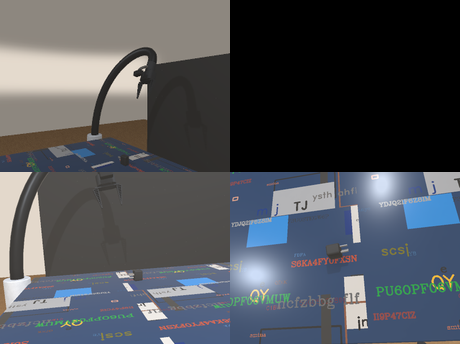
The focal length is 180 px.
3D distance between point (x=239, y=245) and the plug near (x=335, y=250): 257 millimetres
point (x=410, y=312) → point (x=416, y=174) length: 318 millimetres
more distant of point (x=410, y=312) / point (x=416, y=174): point (x=416, y=174)
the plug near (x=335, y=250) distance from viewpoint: 352 millimetres
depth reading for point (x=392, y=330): 323 millimetres
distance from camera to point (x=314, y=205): 435 millimetres
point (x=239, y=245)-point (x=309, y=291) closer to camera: point (x=309, y=291)
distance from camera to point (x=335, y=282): 367 millimetres
